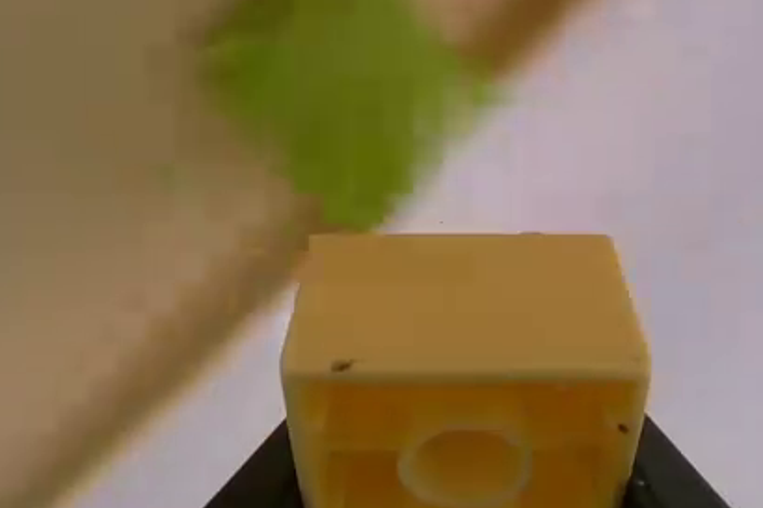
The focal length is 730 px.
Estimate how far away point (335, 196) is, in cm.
11.9
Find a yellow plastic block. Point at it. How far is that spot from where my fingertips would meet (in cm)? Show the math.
Where the fingertips would meet: pixel (462, 434), depth ≈ 9.5 cm
Yellow plastic block: pixel (466, 373), depth ≈ 6.7 cm
Forward = object depth − fingertip depth = 6.7 − 9.5 = -2.8 cm
Right of the fingertips ≈ 0.0 cm
Down from the fingertips ≈ -1.6 cm
Straight-line distance = √(forward² + right² + down²) = √((-2.8)² + 0.0² + (-1.6)²) = 3.2 cm
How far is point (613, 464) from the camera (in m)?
0.071
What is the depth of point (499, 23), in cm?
14.8
